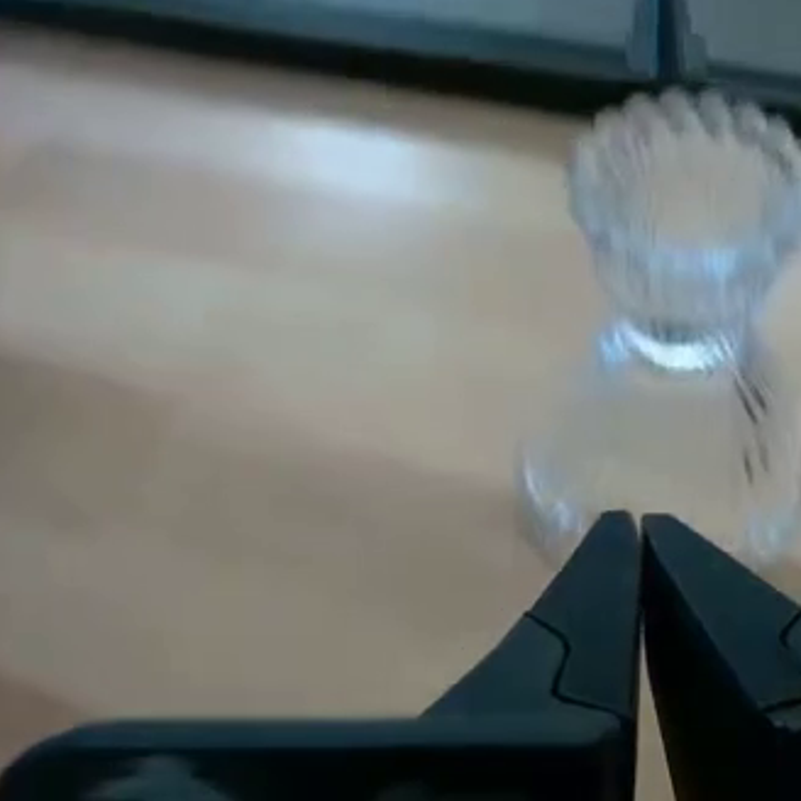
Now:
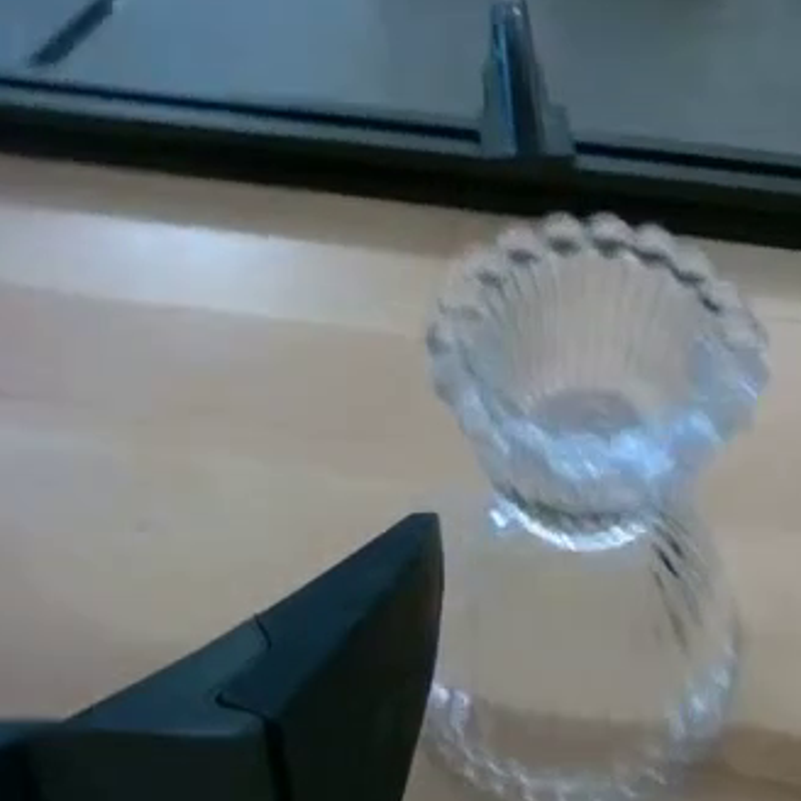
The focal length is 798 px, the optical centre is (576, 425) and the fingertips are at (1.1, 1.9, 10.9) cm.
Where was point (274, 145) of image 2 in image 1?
[445, 60]
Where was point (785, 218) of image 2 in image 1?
out of view
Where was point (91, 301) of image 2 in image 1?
[287, 186]
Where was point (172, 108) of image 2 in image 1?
[356, 23]
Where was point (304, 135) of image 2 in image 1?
[470, 52]
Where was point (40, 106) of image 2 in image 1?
[239, 16]
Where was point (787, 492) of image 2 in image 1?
out of view
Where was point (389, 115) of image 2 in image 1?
[548, 36]
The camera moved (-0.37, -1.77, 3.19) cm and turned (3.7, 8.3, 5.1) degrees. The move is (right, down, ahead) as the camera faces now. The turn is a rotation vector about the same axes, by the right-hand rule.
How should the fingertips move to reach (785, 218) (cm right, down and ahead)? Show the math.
Same point in image 1: out of view, so can't triangulate
Depth by eye ≈ 23.5 cm
Right of the camera = (x - centre x) × depth / focal length = (785 - 576) × 23.5 / 798 = 6.2 cm
Down from the camera = (y - centre y) × depth / focal length = (218 - 425) × 23.5 / 798 = -6.1 cm
Offset = (right, down, depth) - fingertips = (6.2, -6.1, 23.5) - (1.1, 1.9, 10.9) = (5.1, -8.0, 12.6) cm
Between the fingers? no
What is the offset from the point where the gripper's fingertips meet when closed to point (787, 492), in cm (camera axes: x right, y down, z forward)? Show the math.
Same point in image 1: out of view, so can't triangulate
Depth by eye ≈ 18.7 cm
Right of the camera = (x - centre x) × depth / focal length = (787 - 576) × 18.7 / 798 = 4.9 cm
Down from the camera = (y - centre y) × depth / focal length = (492 - 425) × 18.7 / 798 = 1.6 cm
Offset = (right, down, depth) - fingertips = (4.9, 1.6, 18.7) - (1.1, 1.9, 10.9) = (3.8, -0.3, 7.8) cm
Between the fingers? no
